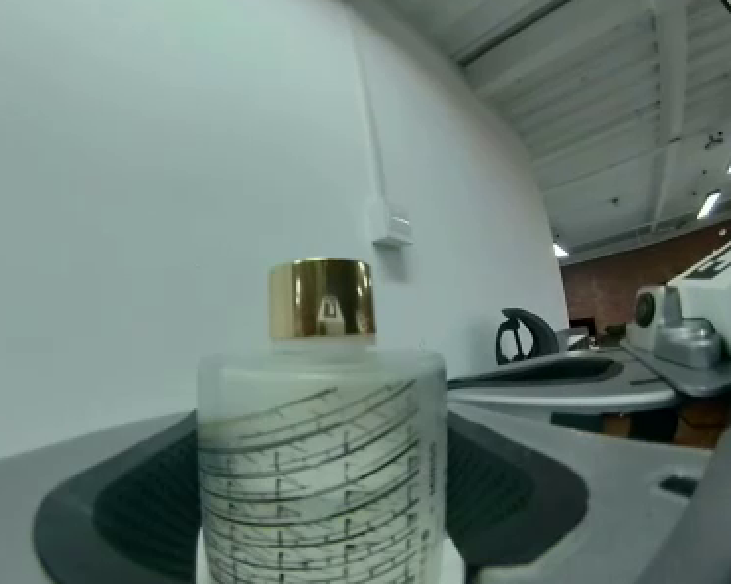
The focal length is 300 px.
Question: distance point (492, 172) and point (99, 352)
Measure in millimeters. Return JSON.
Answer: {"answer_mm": 1280}

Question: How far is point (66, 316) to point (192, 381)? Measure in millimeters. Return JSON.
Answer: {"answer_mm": 161}

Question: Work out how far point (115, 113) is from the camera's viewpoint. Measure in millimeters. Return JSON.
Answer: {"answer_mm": 261}

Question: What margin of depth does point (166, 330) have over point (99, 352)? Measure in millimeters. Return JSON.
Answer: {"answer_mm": 55}

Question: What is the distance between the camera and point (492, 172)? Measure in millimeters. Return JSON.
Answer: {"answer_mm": 1097}

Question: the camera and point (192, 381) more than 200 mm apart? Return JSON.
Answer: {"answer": true}

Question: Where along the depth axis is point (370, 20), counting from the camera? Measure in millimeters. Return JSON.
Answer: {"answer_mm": 714}

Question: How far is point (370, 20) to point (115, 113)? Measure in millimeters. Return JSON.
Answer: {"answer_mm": 831}

